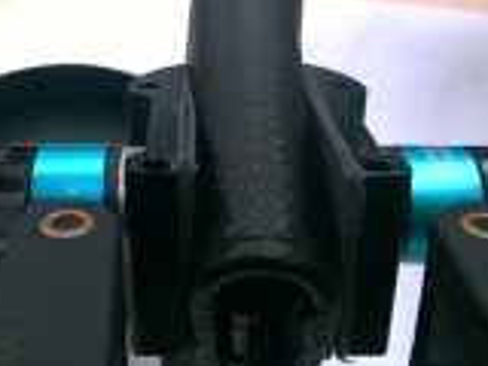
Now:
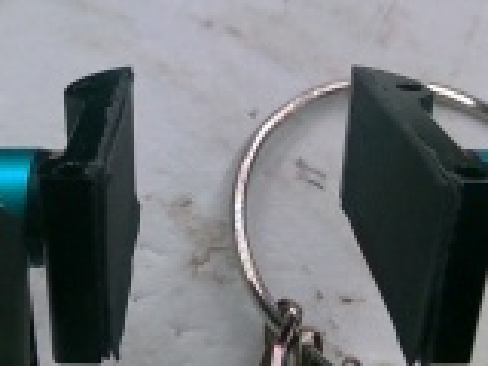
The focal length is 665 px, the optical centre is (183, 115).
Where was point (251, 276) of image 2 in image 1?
out of view
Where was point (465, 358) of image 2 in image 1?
on the gripper
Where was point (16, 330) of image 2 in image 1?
on the gripper
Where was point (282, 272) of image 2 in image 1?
out of view
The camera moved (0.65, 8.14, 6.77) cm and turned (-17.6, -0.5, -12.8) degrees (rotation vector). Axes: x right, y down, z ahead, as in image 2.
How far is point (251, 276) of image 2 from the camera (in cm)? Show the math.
In image 1: out of view, so can't triangulate
Depth by eye ≈ 14.0 cm
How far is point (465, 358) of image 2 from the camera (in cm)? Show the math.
In image 1: it moves with the camera, so can't triangulate
Depth by eye ≈ 8.3 cm
